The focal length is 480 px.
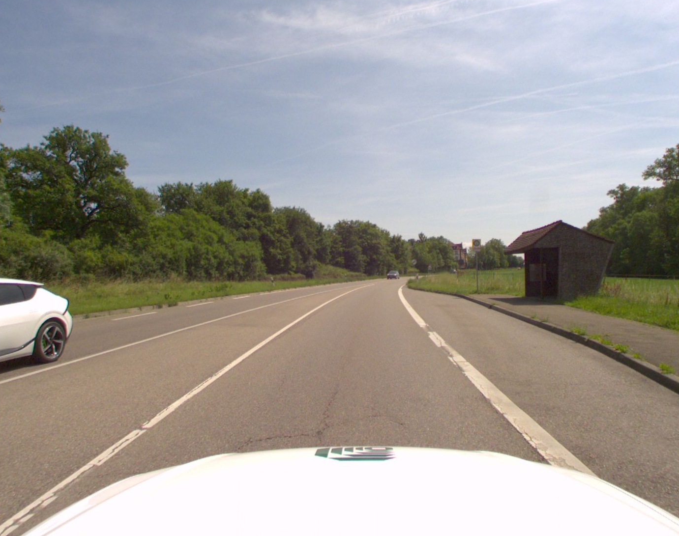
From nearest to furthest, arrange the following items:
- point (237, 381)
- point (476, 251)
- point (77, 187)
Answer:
point (237, 381) < point (476, 251) < point (77, 187)

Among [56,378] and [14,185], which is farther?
[14,185]

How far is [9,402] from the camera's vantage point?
5.89 m

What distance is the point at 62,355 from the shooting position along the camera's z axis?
894cm

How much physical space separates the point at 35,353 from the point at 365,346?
5.93m

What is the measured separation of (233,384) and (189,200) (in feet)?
157

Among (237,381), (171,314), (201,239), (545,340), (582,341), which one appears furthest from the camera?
(201,239)

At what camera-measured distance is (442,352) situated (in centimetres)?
887

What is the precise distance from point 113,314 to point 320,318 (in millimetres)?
8668

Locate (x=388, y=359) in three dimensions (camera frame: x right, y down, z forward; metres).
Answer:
(0.84, 1.56, 8.21)

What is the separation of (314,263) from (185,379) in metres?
64.0

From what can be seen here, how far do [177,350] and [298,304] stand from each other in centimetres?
1306

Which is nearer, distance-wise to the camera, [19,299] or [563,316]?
[19,299]

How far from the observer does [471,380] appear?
261 inches

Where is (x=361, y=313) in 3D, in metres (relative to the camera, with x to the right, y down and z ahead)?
(0.83, 1.64, 17.60)

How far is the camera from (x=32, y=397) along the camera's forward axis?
6.12 meters

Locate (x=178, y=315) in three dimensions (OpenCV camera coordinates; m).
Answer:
(-6.10, 1.78, 18.17)

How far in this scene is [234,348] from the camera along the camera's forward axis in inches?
390

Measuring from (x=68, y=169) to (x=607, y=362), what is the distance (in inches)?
1422

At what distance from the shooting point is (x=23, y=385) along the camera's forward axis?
6.81m

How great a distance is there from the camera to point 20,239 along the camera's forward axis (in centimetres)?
2556

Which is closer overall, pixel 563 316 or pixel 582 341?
pixel 582 341

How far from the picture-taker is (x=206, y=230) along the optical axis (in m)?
45.6
